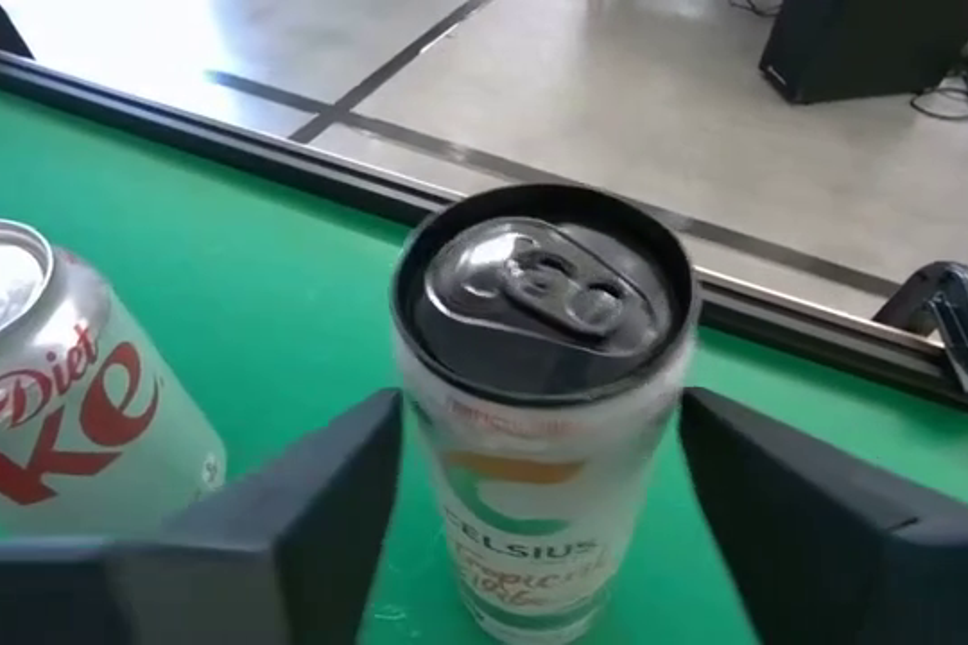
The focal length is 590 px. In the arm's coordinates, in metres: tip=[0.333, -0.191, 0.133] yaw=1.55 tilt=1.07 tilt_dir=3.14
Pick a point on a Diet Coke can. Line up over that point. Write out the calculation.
Diet Coke can: at (38, 395)
Going straight down, the gripper lands at: (558, 423)
Offset right in the picture: about -0.130 m
Offset up in the picture: about 0.024 m
Picture right, in the arm's axes = (cos(yaw), sin(yaw)) = (cos(1.55), sin(1.55)) = (0.021, 1.000)
Picture up, in the arm's axes = (-sin(yaw), cos(yaw)) = (-1.000, 0.021)
Move = offset right * picture right + offset up * picture up = -0.130 * (0.021, 1.000) + 0.024 * (-1.000, 0.021) = (-0.027, -0.129) m
Target = tip + move = (0.333, -0.191) + (-0.027, -0.129) = (0.306, -0.320) m
Distance to move = sqrt((-0.027)^2 + (-0.129)^2) = 0.132 m
Already lined up (within 0.02 m)? 0.132 >= 0.02, so no
